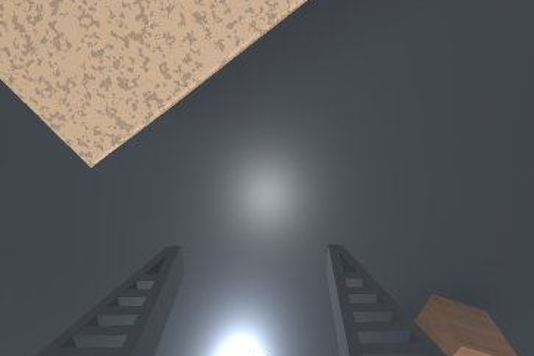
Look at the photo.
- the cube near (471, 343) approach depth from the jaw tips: 25 mm
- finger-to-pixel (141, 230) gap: 96 mm
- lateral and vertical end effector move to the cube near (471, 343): right 111 mm, down 76 mm
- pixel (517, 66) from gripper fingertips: 153 mm
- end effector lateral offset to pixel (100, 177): left 86 mm
